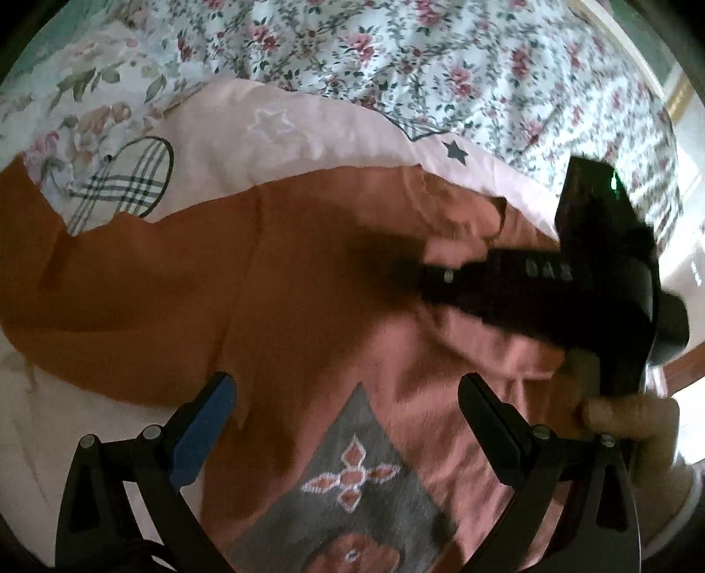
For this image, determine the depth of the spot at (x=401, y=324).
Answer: 20.4cm
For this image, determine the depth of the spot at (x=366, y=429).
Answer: 16.9cm
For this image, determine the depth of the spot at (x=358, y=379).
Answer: 17.4cm
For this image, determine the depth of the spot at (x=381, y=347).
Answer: 19.0cm
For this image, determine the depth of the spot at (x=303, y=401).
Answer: 15.5cm
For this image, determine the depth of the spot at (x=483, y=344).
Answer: 21.5cm
